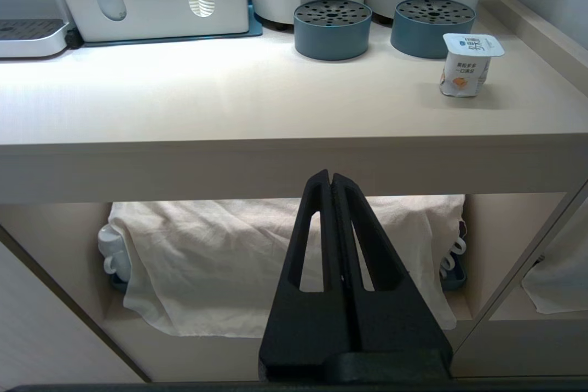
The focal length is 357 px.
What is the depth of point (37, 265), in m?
0.59
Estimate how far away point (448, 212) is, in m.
0.71
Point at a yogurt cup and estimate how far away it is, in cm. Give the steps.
Pixel: (468, 63)
Edges: (470, 96), (474, 34)
Size in pixels = sqrt((474 - 470)^2 + (96 - 34)^2) = 62 px
Physical size ≈ 7.3 cm
Depth = focal length * physical size / size in pixels = 357 * 7.3 / 62 = 42.0 cm
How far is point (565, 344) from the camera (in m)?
0.87
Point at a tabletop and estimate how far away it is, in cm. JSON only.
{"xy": [223, 102], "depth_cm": 45.8}
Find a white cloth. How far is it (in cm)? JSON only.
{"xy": [212, 261], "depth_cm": 75.5}
